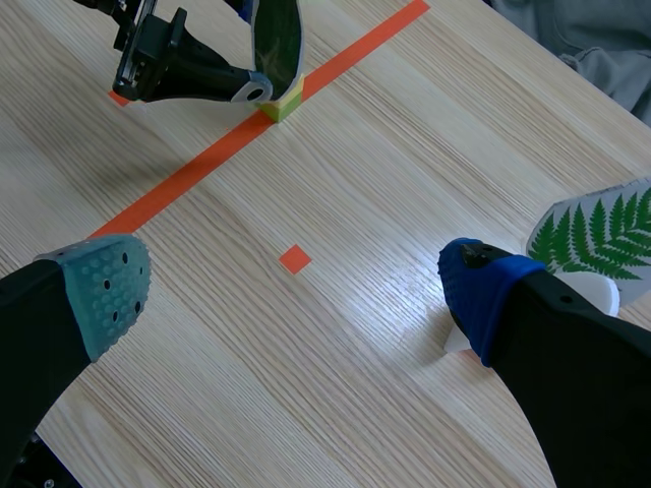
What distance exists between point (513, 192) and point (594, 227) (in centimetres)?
11.3

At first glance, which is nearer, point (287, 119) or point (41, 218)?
point (41, 218)

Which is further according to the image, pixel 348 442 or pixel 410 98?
pixel 410 98

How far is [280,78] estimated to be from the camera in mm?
311

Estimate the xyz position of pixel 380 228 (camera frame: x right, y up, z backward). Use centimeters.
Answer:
(4.3, 1.2, -35.1)

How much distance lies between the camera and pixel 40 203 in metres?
0.312

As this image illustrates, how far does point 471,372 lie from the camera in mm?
319

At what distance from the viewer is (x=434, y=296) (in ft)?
1.104

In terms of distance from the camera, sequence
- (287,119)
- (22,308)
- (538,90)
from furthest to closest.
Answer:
1. (538,90)
2. (287,119)
3. (22,308)

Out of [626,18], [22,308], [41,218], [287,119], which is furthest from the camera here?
[626,18]

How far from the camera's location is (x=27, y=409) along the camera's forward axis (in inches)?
2.99

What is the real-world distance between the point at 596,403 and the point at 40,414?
105mm

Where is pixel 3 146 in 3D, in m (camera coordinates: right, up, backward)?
(-0.270, 0.079, -0.323)

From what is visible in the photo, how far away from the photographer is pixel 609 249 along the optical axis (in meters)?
0.276

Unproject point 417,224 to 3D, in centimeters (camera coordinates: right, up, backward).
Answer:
(7.7, 1.6, -35.8)

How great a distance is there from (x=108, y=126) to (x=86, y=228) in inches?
3.78

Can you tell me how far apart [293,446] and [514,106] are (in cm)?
39.5

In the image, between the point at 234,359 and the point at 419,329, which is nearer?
the point at 234,359

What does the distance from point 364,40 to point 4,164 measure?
354 millimetres

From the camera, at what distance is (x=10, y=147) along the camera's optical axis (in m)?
0.324

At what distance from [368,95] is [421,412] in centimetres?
29.6

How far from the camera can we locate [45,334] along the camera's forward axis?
0.079 metres

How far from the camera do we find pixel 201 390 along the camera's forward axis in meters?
0.285
